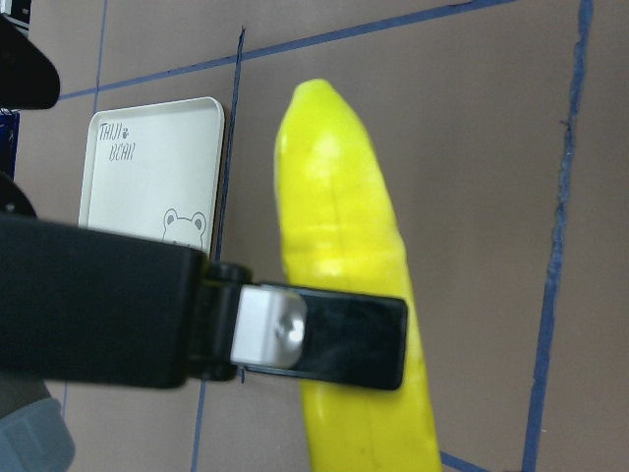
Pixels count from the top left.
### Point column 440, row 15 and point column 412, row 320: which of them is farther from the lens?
point column 440, row 15

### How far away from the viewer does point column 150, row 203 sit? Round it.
71 centimeters

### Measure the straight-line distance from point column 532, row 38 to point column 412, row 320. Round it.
34 centimeters

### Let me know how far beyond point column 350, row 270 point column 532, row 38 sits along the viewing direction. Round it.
24 centimeters

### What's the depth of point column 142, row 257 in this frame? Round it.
10 centimeters

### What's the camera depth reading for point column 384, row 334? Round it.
11 centimeters

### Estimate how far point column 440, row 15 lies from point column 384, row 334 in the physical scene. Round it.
39 centimeters

